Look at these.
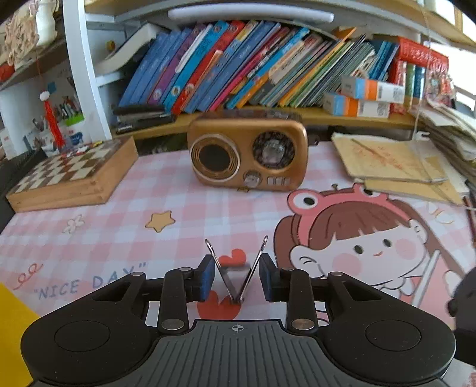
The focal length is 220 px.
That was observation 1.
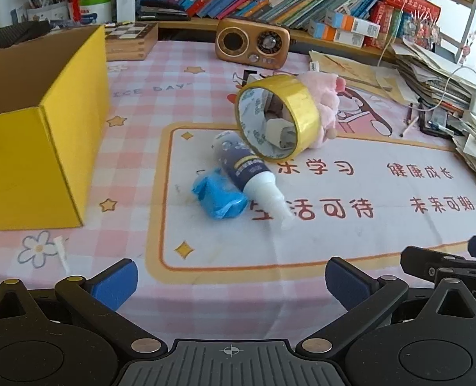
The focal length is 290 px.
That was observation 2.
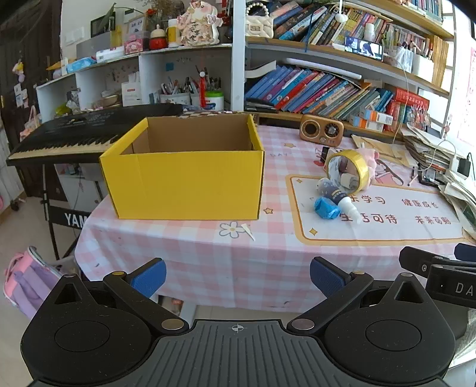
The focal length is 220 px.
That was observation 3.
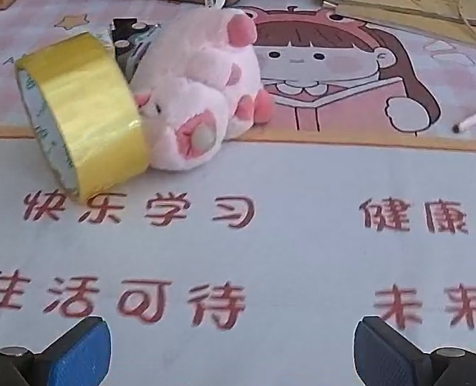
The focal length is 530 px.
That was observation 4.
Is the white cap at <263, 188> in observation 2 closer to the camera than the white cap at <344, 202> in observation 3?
yes

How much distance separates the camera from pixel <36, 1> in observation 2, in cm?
55 centimetres

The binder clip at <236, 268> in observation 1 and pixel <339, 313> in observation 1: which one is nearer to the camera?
pixel <339, 313> in observation 1

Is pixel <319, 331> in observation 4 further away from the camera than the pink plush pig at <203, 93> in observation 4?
no

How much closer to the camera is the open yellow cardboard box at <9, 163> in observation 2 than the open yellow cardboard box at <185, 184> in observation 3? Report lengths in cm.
15 centimetres

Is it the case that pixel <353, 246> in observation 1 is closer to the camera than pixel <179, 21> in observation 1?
yes

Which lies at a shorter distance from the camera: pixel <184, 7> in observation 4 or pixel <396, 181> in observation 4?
pixel <396, 181> in observation 4

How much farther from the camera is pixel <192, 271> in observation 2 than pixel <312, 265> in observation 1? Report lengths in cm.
3 centimetres

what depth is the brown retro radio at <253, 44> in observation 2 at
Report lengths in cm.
48 centimetres

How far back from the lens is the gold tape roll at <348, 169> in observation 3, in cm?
42 centimetres

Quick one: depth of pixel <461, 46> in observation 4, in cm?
45 centimetres

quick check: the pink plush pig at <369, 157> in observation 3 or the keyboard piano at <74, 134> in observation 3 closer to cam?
the pink plush pig

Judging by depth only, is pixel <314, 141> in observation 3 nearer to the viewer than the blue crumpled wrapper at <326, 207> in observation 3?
no

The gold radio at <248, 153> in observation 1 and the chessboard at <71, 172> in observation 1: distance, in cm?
27 centimetres

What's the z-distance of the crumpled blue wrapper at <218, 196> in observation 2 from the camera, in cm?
24 centimetres

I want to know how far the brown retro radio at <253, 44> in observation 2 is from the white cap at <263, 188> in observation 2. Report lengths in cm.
35 centimetres

